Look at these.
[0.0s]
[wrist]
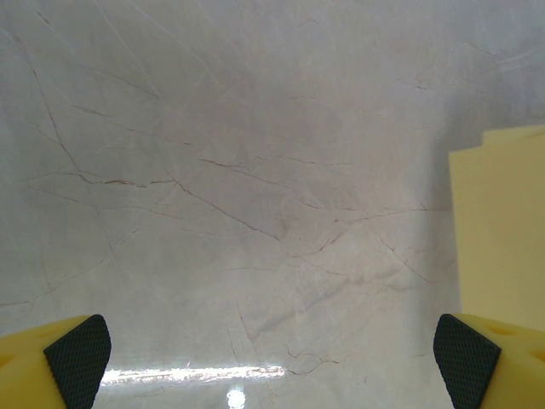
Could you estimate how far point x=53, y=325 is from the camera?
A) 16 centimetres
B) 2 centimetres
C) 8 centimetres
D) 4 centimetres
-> C
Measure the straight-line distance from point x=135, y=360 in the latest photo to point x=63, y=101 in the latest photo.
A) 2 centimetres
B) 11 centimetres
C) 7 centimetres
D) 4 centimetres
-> B
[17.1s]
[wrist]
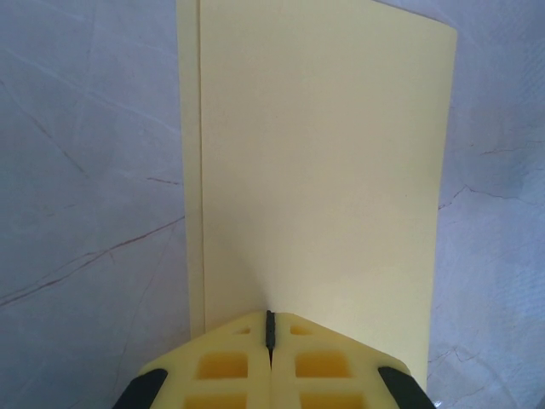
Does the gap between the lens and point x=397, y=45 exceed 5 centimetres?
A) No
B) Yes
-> B
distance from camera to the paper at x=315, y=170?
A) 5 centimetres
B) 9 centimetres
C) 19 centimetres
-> B
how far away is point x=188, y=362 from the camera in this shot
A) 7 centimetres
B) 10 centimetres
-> A
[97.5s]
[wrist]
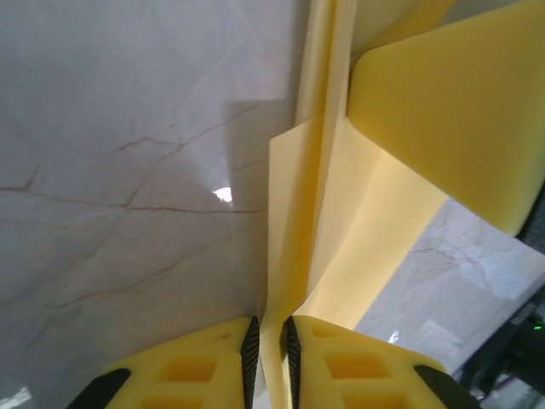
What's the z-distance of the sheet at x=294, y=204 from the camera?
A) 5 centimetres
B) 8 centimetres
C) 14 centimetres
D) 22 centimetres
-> B
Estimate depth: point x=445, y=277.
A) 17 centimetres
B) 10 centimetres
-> A
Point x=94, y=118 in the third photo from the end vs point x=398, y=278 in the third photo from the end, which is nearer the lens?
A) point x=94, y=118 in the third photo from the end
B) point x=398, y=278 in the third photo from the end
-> A
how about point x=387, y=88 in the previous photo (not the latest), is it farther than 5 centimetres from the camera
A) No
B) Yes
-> B
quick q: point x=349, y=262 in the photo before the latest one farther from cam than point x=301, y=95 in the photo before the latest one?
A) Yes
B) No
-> A
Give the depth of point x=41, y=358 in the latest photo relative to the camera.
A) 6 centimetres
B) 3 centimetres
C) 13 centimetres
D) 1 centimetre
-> A
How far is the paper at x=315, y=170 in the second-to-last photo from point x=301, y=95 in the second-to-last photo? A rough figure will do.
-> 2 centimetres
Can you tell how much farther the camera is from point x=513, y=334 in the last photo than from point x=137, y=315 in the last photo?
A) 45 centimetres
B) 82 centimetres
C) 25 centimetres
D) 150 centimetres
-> C
